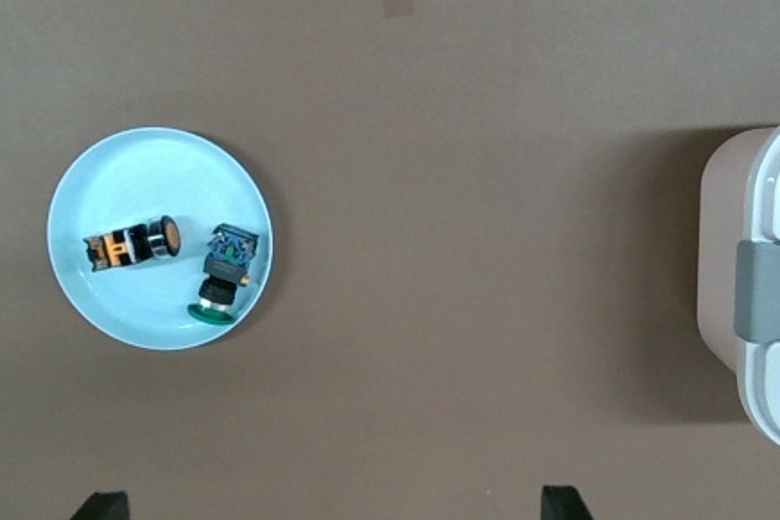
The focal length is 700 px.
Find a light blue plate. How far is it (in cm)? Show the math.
Location: (149, 173)
Endpoints: (49, 238), (271, 238)
Size in pixels = 271 − 49 = 222 px
Physical size ≈ 18.4 cm
Depth = focal length × physical size ÷ size in pixels = 700 × 18.4 ÷ 222 = 58.0 cm
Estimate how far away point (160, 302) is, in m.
0.592
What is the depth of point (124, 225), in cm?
58.3
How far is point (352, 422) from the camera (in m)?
0.611
